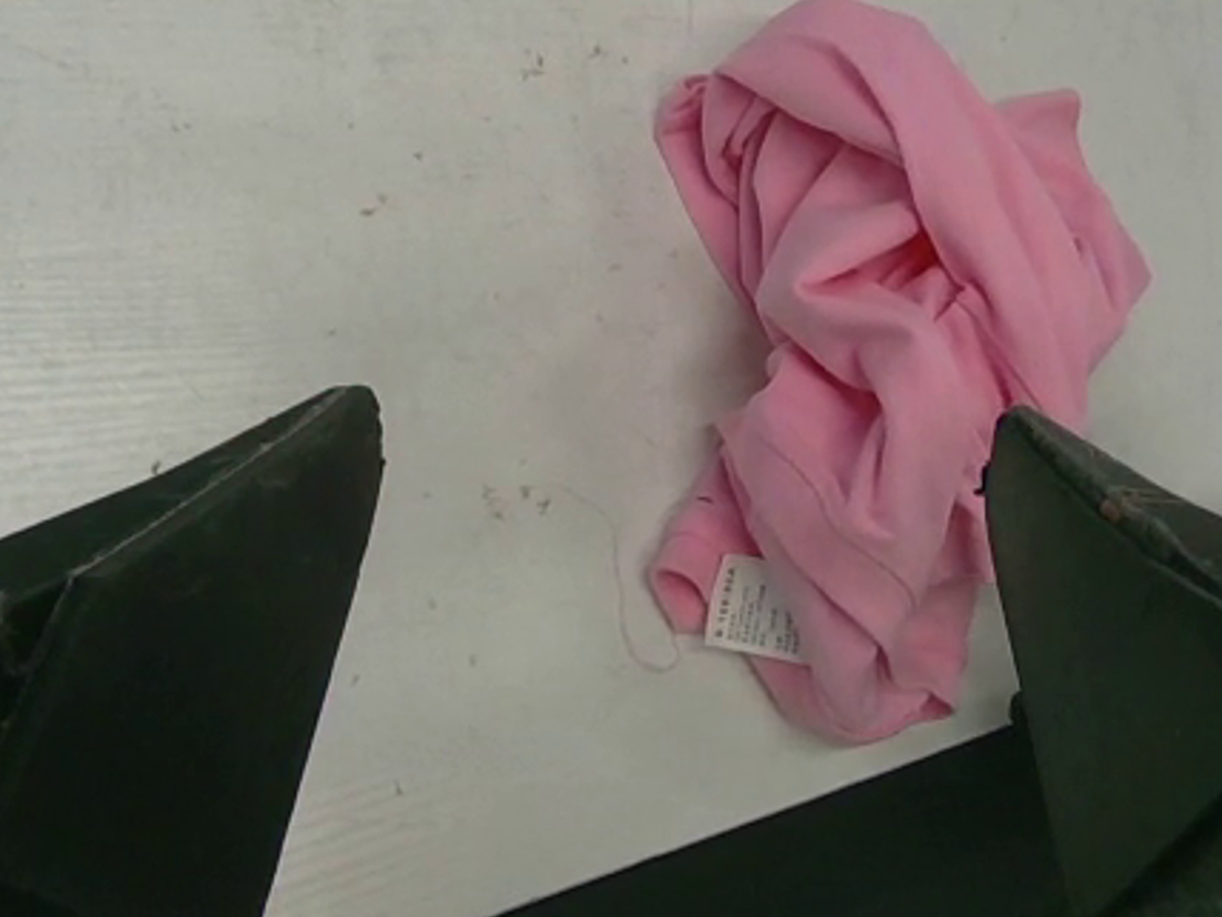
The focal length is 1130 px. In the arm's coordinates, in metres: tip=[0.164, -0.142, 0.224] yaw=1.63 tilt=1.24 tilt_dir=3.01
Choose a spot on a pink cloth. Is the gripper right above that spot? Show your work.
Pink cloth: at (923, 244)
Where the gripper would land: (337, 537)
Offset right in the picture ≈ 0.151 m
Offset up in the picture ≈ 0.093 m
Picture right, in the arm's axes = (cos(yaw), sin(yaw)) = (cos(1.63), sin(1.63)) = (-0.059, 0.998)
Picture up, in the arm's axes = (-sin(yaw), cos(yaw)) = (-0.998, -0.059)
Move = offset right × picture right + offset up × picture up = 0.151 × (-0.059, 0.998) + 0.093 × (-0.998, -0.059) = (-0.102, 0.145) m
Target = tip + move = (0.164, -0.142) + (-0.102, 0.145) = (0.062, 0.003) m
Distance to move = √((-0.102)² + 0.145²) = 0.177 m
Lined up (within 0.02 m)? 0.177 ≥ 0.02, so no
